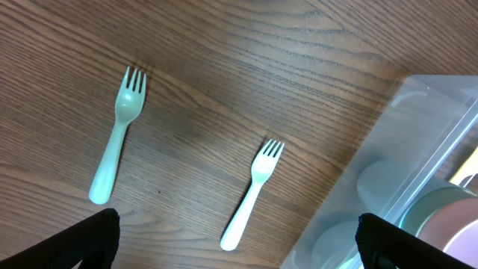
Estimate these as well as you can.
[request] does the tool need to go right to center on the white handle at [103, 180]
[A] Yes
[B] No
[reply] [B]
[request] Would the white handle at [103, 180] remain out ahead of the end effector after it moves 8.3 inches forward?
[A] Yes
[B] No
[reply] [B]
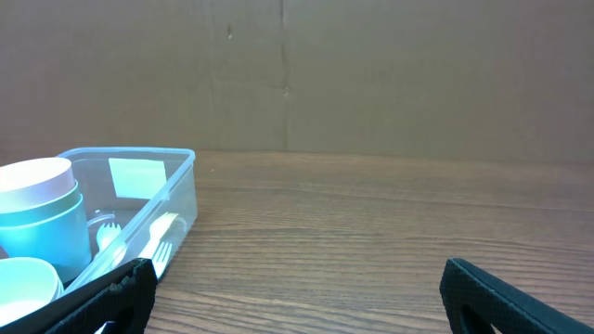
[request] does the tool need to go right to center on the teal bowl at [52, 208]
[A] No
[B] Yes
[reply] [A]
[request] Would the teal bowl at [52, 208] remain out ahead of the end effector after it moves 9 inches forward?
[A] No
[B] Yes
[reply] [A]
